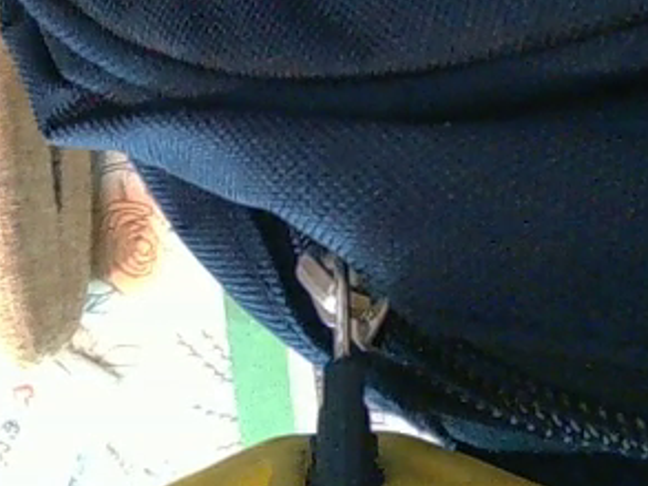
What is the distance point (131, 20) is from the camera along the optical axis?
0.109 m

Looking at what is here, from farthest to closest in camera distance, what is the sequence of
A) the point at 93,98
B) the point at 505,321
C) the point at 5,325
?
1. the point at 5,325
2. the point at 93,98
3. the point at 505,321

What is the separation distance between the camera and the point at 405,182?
3.72 inches

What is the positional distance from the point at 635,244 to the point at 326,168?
0.034 meters

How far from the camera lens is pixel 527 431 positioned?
97mm

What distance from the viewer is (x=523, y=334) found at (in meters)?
0.094

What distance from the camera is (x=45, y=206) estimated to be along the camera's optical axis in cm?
20.9

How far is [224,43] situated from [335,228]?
2.8 centimetres

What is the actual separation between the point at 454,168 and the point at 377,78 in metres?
0.014

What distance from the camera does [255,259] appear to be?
0.113 meters

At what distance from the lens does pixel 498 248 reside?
3.66 inches

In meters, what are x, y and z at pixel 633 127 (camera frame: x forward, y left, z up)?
(0.091, -0.033, 0.012)

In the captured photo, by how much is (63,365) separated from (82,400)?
0.037 ft

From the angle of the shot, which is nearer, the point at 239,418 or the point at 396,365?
the point at 396,365

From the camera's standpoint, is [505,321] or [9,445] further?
[9,445]

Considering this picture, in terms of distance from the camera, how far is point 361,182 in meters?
0.096

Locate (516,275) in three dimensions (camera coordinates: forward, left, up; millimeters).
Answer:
(93, -21, -3)

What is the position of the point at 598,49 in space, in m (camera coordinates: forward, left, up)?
(0.089, -0.029, 0.020)

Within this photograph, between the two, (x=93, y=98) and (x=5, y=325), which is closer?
(x=93, y=98)

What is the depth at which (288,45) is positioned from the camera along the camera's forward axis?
10.1cm

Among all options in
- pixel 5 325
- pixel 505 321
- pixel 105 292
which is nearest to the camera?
pixel 505 321

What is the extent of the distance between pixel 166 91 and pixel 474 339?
49mm

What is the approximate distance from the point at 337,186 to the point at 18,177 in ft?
0.425
